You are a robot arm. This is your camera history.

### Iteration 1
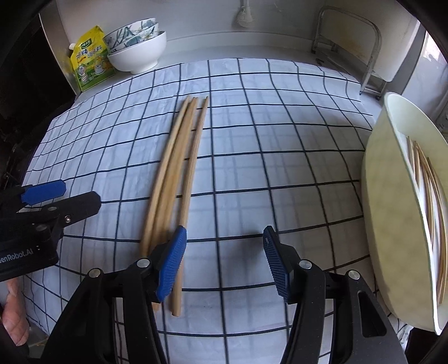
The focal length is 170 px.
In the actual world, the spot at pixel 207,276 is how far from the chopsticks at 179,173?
9.0 centimeters
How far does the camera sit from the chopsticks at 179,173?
15.1 centimeters
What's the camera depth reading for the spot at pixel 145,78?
22.6 centimeters
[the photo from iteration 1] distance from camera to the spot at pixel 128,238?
13.0 centimeters
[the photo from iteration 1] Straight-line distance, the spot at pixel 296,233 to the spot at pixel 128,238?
14.2 centimeters

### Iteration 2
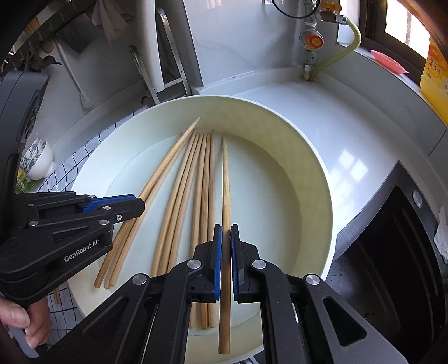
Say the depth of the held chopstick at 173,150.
21.9 centimeters
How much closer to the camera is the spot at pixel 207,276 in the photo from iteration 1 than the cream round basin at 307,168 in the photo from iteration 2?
3.3 centimeters
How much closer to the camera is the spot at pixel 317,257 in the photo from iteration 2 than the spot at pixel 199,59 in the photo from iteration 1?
17.3 centimeters
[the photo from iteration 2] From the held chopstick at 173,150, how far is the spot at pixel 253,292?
19.9 centimeters
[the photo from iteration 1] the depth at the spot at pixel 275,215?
13.4 centimeters
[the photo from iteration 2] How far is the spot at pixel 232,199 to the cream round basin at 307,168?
8.5 centimeters
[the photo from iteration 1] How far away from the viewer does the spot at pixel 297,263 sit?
7.6 centimeters
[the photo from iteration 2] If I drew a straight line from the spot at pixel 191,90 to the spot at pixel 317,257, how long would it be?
37.0 centimeters
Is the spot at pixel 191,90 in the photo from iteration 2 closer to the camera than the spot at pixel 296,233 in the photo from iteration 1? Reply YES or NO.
NO
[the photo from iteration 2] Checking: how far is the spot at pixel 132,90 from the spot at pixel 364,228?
64.6 centimeters
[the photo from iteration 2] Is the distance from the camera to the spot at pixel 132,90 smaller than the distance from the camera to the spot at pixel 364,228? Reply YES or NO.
NO
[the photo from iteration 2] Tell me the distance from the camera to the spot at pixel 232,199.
18.5 centimeters
